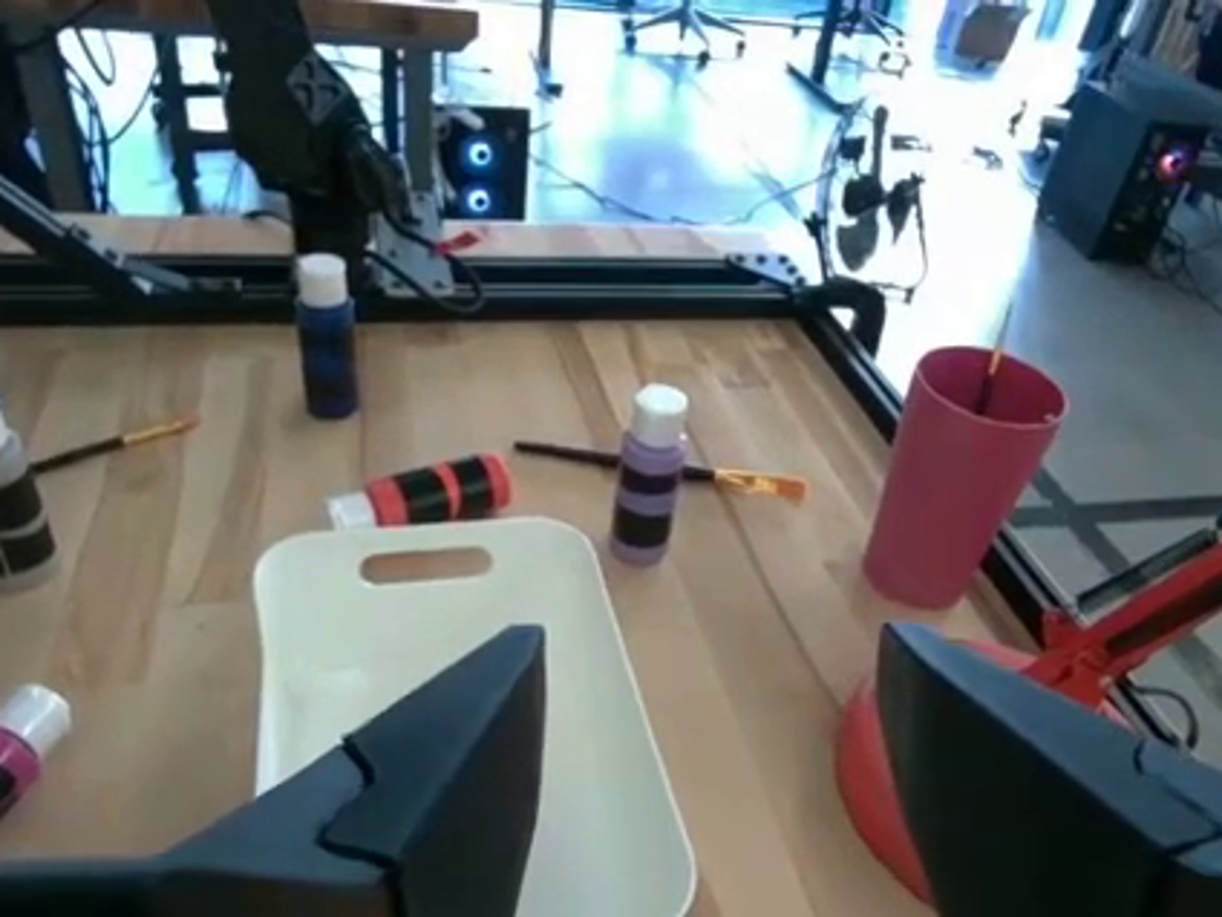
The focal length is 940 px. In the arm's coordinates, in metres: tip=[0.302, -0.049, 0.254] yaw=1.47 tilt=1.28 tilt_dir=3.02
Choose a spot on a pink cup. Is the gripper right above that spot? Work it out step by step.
Pink cup: pixel (966, 457)
Going straight down, the gripper lands: below the picture
Offset right in the picture ≈ 0.159 m
Offset up in the picture ≈ 0.305 m
Picture right, in the arm's axes = (cos(yaw), sin(yaw)) = (cos(1.47), sin(1.47)) = (0.101, 0.995)
Picture up, in the arm's axes = (-sin(yaw), cos(yaw)) = (-0.995, 0.101)
Move = offset right × picture right + offset up × picture up = 0.159 × (0.101, 0.995) + 0.305 × (-0.995, 0.101) = (-0.287, 0.189) m
Target = tip + move = (0.302, -0.049) + (-0.287, 0.189) = (0.015, 0.140) m
Distance to move = √((-0.287)² + 0.189²) = 0.344 m
Lined up (within 0.02 m)? 0.344 ≥ 0.02, so no
